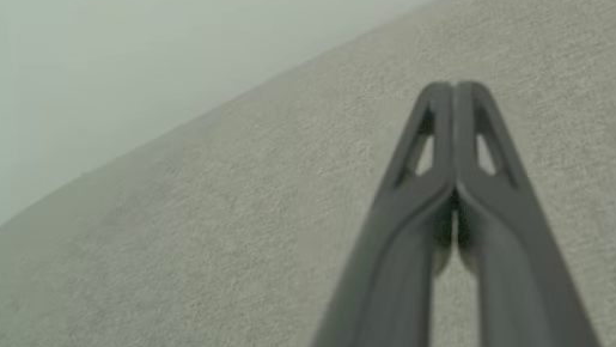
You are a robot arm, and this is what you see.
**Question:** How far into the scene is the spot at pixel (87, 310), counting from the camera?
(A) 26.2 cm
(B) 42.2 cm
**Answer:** B

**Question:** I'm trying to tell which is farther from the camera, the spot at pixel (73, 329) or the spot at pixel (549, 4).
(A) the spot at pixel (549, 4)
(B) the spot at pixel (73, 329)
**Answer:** B

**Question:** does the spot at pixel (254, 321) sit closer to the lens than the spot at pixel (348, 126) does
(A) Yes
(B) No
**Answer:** A

